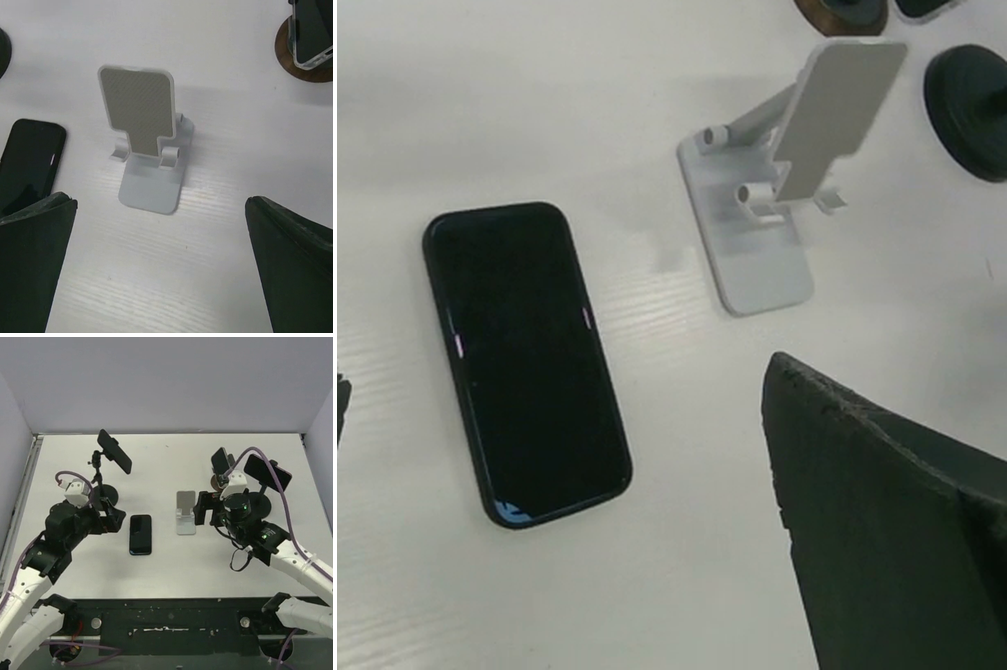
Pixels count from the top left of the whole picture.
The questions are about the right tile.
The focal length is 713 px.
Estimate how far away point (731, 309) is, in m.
0.40
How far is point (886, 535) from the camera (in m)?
0.09
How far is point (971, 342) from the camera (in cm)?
48.2
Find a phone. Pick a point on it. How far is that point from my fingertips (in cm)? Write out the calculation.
Where the fingertips would meet: pixel (548, 363), depth ≈ 14.9 cm
Phone: pixel (526, 360), depth ≈ 33.9 cm
Ahead = object depth − fingertip depth = 33.9 − 14.9 = 19.0 cm
Right of the fingertips ≈ -1.7 cm
Down from the fingertips ≈ 2.0 cm
Total distance = √(ahead² + right² + down²) = √(19.0² + (-1.7)² + 2.0²) = 19.2 cm
